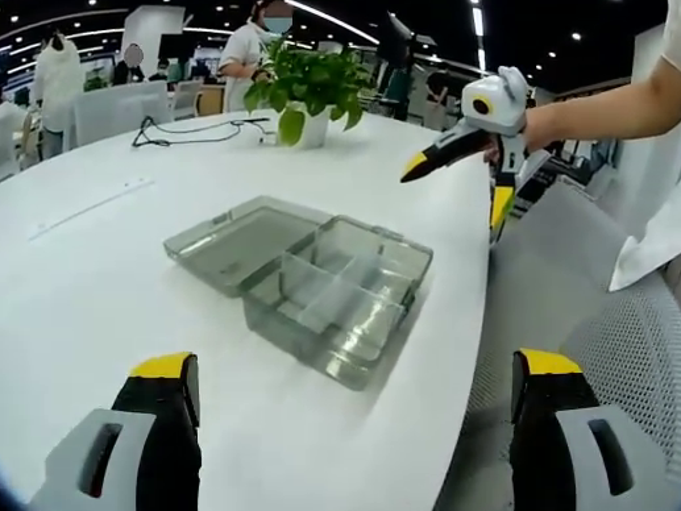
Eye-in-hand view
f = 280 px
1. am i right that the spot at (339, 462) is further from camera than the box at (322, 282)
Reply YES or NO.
NO
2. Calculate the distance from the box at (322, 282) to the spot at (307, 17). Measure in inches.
233.1 inches
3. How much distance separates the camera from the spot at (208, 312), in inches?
8.9 inches
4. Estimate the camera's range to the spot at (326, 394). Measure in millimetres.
183 millimetres
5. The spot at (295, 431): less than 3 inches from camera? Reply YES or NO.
NO
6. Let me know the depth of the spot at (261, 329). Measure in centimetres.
21.5 centimetres
